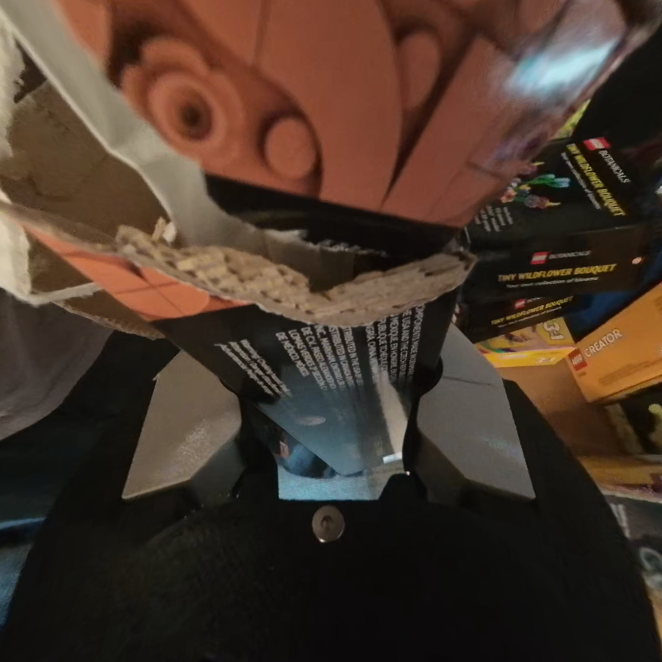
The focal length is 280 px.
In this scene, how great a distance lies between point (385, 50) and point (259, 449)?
0.332 ft

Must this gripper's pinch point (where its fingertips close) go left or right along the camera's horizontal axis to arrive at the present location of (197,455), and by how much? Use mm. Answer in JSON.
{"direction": "left", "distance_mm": 31}

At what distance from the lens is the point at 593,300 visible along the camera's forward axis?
0.270 metres

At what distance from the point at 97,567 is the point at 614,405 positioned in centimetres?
38.7

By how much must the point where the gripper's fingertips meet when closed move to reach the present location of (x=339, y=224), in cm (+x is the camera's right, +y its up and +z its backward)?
(0.2, 0.4, 10.8)

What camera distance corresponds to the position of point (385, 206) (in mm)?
44

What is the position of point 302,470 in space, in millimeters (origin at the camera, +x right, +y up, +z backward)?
(-16, -77, -153)

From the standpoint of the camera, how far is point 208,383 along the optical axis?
0.283ft

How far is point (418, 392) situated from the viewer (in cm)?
9.1

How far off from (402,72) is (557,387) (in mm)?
369

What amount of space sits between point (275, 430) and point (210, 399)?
0.115 feet

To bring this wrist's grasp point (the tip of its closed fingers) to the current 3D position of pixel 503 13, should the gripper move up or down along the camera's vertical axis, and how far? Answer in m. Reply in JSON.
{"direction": "up", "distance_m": 0.020}

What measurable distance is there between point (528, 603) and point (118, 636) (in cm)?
5.9

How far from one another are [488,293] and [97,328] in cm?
34.8

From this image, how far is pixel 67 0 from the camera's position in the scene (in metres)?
0.030

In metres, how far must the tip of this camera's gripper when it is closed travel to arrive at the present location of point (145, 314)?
0.105

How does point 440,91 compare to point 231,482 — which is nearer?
point 440,91

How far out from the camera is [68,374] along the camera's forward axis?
0.248 m

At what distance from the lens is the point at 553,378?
0.305 m

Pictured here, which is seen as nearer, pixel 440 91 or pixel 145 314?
pixel 440 91

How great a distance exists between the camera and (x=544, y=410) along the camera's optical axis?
292 mm

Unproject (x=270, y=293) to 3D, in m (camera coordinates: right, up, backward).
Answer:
(-0.011, 0.007, -0.049)

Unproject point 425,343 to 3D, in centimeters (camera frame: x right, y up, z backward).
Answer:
(2.4, -0.3, -6.9)

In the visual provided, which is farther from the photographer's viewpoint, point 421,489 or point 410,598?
point 421,489

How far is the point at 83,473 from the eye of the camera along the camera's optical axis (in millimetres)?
62
